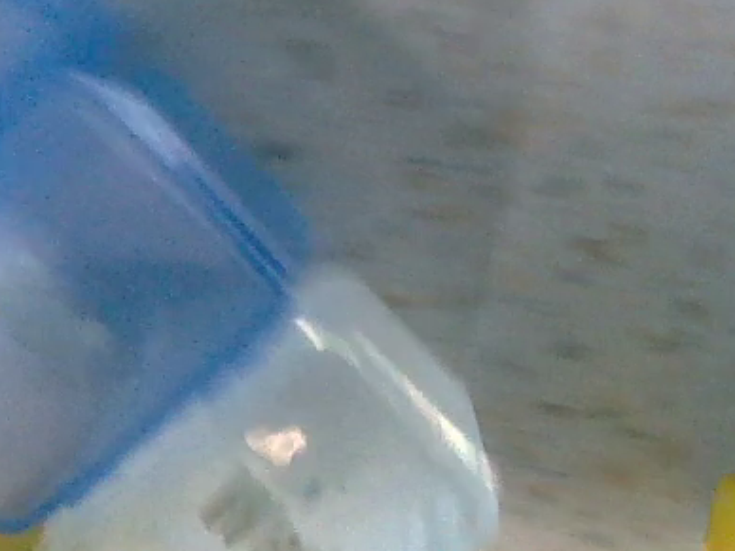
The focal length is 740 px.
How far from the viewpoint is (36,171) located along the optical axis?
7.0 centimetres

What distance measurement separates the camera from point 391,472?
0.249 ft

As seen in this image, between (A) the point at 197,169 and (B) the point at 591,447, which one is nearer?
(A) the point at 197,169

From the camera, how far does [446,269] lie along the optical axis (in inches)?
3.38

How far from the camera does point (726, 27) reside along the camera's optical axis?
0.077 metres

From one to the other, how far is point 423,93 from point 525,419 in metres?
0.042

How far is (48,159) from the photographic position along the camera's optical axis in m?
0.070

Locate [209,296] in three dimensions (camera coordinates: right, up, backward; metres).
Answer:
(-0.015, -0.002, -0.072)

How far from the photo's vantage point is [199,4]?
0.077 metres

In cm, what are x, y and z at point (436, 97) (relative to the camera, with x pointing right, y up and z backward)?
(0.8, 1.9, -8.0)

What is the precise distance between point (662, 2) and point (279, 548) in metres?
0.070

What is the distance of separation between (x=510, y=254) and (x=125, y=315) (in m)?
0.042

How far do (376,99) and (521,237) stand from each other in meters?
0.023

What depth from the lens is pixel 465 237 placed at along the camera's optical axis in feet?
0.278

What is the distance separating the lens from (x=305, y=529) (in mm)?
76

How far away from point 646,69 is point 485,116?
0.018 m

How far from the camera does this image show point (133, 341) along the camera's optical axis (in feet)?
0.236

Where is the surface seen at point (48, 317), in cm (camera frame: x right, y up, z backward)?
(-3.0, -0.4, -7.1)
